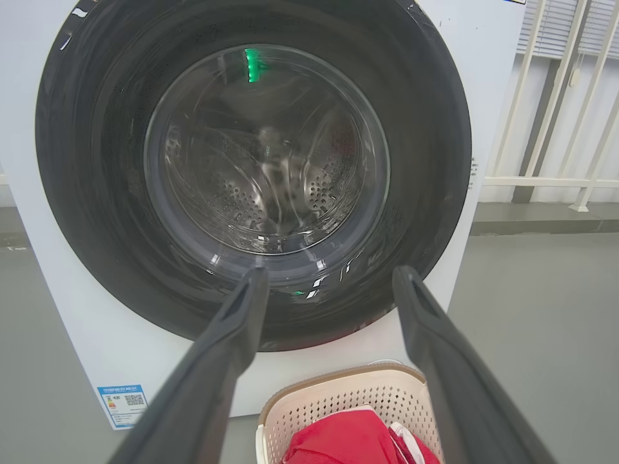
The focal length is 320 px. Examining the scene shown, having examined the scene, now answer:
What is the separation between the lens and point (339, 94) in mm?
375

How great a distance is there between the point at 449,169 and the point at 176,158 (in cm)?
33.8

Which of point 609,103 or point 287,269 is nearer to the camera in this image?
point 287,269

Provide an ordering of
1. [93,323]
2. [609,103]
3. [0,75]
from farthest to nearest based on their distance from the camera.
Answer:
[609,103] > [93,323] > [0,75]

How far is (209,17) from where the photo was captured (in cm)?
30.7

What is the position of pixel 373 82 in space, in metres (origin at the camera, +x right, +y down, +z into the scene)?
(0.073, -0.171, 0.360)

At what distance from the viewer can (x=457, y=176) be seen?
1.256 ft

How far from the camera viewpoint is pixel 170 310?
1.361ft

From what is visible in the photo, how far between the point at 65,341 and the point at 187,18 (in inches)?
29.25

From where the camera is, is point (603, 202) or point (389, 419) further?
point (603, 202)

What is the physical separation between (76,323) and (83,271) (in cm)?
9.4

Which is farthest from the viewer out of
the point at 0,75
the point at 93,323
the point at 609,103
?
the point at 609,103

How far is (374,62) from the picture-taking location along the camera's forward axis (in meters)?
0.34

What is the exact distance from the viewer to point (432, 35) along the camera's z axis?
12.29 inches

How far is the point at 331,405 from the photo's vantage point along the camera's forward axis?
1.728ft

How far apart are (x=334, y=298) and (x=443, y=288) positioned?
0.573 feet

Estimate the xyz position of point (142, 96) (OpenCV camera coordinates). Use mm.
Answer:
(-174, -141, 339)

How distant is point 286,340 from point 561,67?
145.5 cm

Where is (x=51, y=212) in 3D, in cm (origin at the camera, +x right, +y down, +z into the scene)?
(-29.7, -2.2, 37.2)

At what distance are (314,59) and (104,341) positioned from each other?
0.47 metres

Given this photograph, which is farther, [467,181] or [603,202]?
[603,202]

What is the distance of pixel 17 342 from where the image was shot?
693 millimetres

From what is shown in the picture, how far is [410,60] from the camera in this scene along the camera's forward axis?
334 mm
